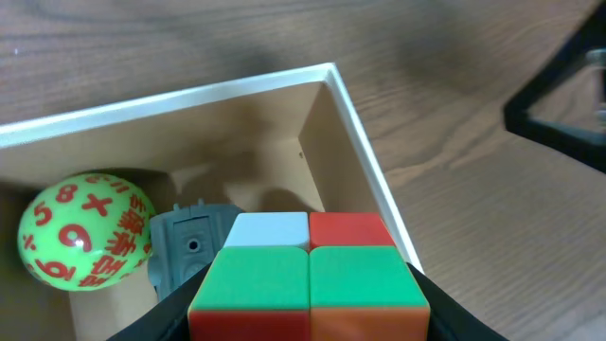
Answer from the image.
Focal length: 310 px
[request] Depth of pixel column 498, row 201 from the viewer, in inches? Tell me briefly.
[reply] 11.1 inches.
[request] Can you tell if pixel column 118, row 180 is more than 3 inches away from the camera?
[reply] Yep.
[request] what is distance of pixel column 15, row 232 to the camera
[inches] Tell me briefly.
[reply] That's 6.3 inches.
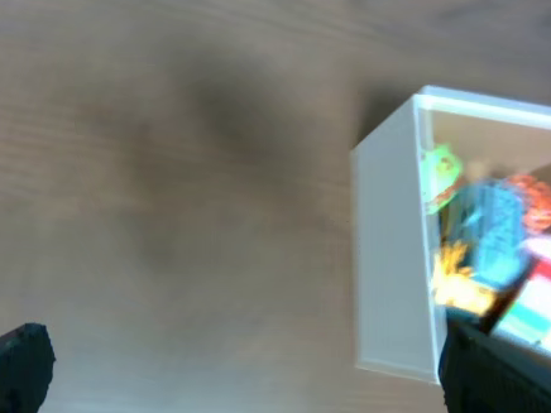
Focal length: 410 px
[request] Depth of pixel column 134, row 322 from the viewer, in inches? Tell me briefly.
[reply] 11.5 inches.
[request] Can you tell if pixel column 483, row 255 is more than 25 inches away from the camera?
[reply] Nope.
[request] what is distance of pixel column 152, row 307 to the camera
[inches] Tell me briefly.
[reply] That's 11.8 inches.
